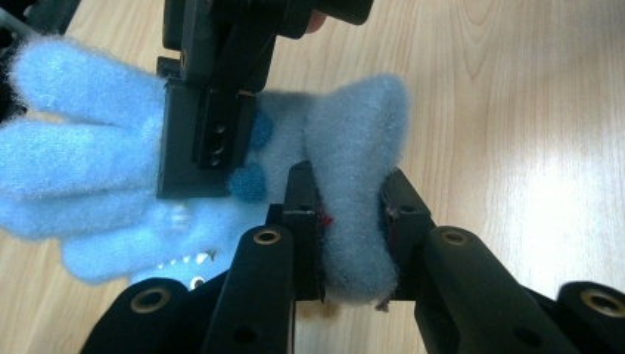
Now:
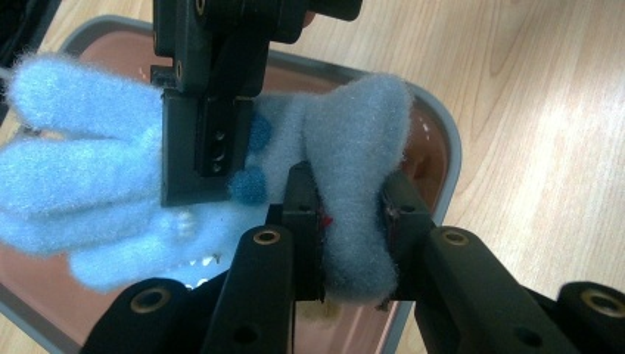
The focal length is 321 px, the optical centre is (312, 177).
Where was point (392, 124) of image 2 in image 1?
moved
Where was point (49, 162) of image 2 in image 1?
moved
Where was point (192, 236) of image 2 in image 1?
moved
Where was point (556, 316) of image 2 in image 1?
on the gripper
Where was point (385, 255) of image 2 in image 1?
moved
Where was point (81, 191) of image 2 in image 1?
moved
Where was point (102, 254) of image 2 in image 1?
moved
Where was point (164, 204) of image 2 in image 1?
moved
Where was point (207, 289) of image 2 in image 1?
on the gripper
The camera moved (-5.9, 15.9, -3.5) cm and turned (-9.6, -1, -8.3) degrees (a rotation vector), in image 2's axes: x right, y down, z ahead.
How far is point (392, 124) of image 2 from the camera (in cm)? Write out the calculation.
In image 1: it moved, so can't triangulate
Depth by eye ≈ 8.8 cm
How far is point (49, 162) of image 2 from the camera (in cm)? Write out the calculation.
In image 1: it moved, so can't triangulate
Depth by eye ≈ 7.2 cm
